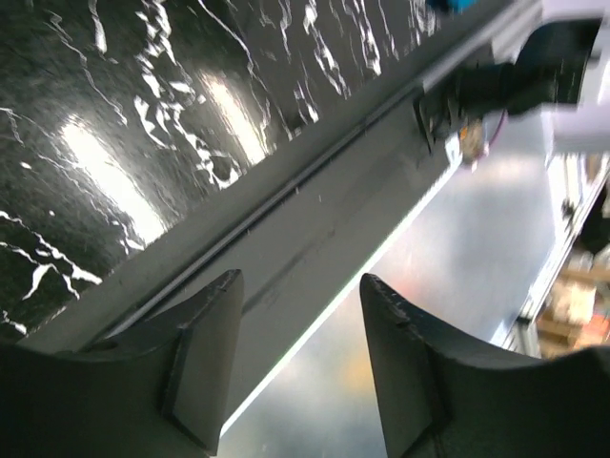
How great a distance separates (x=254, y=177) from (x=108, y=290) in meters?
0.138

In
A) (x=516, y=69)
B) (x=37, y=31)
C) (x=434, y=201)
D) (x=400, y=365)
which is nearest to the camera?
(x=400, y=365)

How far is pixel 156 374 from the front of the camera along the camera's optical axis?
6.8cm

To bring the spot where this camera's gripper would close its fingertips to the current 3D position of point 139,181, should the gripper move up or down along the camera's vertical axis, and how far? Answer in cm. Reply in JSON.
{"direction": "up", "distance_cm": 5.4}

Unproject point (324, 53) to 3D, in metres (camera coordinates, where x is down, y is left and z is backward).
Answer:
(-0.165, -0.017, -0.343)

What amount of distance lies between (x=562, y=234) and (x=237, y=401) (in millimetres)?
835

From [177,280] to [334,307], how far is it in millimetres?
169

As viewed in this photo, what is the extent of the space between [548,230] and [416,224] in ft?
1.600

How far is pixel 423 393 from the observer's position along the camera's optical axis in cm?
7.4

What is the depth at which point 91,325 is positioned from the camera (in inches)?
9.74

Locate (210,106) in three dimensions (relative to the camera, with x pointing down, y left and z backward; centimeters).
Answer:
(-9.5, 7.3, -27.9)

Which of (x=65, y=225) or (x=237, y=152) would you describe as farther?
(x=237, y=152)

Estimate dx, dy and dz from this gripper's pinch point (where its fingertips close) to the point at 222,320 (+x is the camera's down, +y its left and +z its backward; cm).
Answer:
(0.8, 2.5, 3.2)

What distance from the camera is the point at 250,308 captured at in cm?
32.1

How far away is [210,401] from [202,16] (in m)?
0.266

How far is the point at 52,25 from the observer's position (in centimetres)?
21.3

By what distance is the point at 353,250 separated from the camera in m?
0.395

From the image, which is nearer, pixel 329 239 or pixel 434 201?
pixel 329 239

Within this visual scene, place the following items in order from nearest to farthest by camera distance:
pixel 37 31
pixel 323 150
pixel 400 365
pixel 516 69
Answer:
pixel 400 365 < pixel 37 31 < pixel 323 150 < pixel 516 69

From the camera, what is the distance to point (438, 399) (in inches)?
2.60

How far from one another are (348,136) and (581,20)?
26.6cm

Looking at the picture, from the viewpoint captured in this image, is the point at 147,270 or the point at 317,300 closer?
the point at 147,270

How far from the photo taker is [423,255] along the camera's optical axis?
48.1 cm

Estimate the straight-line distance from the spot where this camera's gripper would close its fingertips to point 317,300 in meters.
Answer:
0.226

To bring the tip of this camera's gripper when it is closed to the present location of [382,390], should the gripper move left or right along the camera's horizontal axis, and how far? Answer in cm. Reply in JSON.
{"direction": "right", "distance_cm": 2.5}

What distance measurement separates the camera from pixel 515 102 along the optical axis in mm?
417

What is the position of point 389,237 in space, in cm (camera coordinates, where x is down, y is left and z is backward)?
(0.5, -9.6, -42.9)
